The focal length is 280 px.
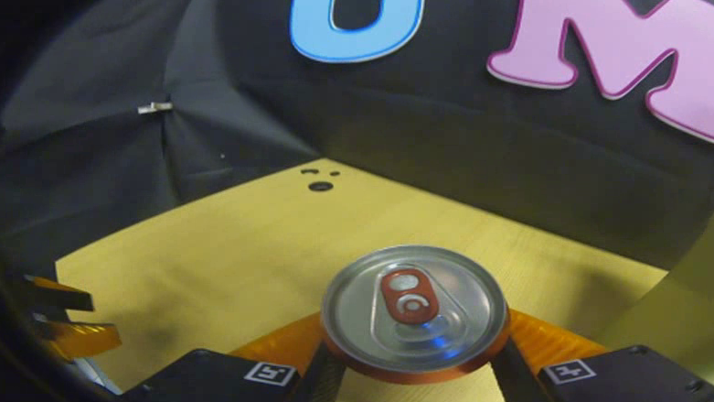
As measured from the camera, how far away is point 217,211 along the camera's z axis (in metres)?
0.499

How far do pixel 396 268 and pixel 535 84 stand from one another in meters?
0.356

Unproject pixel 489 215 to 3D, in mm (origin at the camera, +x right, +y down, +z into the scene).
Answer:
(272, 32, 528)

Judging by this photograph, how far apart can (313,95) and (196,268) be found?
45.6cm

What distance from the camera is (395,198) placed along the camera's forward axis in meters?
0.581

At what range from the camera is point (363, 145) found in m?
0.589

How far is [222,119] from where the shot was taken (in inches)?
26.29

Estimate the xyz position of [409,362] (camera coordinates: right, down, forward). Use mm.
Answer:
(16, 69, 86)

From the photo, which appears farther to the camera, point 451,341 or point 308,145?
point 308,145

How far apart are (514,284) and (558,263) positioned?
12.9 cm

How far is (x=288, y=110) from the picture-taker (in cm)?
63.7

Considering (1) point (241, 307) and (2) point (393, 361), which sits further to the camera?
(1) point (241, 307)

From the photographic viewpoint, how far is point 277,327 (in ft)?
0.968

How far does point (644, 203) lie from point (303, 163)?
2.607 feet

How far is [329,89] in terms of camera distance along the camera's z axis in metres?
0.532

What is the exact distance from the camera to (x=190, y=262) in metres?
0.386

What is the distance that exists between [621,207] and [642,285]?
0.743 ft

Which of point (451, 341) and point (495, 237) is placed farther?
point (495, 237)

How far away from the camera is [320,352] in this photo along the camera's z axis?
0.096 meters

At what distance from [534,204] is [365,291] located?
436mm

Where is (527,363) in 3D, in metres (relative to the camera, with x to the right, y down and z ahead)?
(0.058, 0.067, 0.068)

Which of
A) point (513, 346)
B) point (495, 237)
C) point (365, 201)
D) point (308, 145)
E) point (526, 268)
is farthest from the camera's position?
point (308, 145)

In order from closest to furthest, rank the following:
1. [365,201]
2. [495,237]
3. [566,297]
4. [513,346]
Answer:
[513,346] → [566,297] → [495,237] → [365,201]
